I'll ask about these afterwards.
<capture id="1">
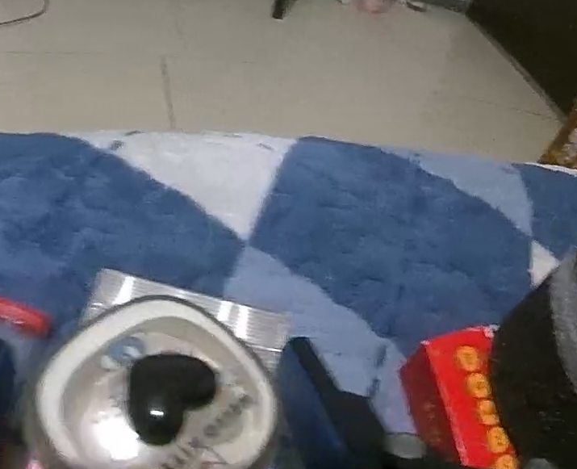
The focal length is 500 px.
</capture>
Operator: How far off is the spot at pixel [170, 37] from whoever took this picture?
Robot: 122.4 cm
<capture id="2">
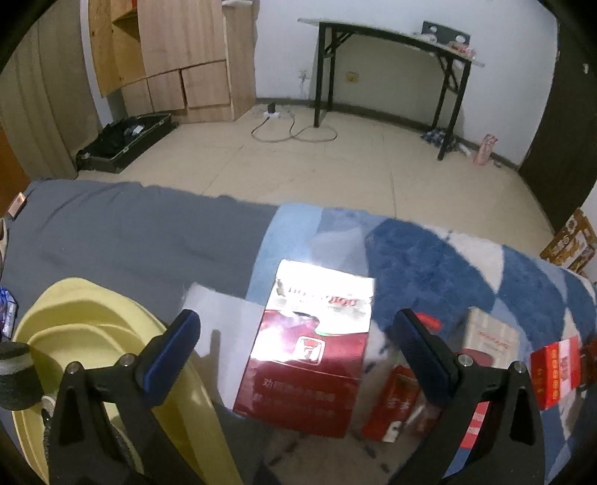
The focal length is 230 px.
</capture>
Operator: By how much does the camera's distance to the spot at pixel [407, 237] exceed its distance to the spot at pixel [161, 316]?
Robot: 3.4 cm
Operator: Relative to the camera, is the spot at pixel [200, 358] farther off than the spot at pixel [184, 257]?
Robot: no
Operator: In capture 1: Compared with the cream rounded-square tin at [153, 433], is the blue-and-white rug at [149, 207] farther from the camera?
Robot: yes
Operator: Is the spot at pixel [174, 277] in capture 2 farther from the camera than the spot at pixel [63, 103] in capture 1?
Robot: no
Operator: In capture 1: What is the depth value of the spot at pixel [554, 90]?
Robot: 174.9 cm
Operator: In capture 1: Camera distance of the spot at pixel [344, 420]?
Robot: 9.1 cm
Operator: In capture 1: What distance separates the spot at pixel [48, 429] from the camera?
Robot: 7.3 cm
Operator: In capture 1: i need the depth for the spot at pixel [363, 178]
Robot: 21.5 cm
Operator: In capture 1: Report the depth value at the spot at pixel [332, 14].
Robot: 163.8 cm
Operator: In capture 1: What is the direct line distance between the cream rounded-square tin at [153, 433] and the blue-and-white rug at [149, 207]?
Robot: 10.5 cm
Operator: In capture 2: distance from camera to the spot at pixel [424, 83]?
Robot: 121.2 cm
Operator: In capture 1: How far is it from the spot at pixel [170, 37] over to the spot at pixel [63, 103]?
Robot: 41.8 cm
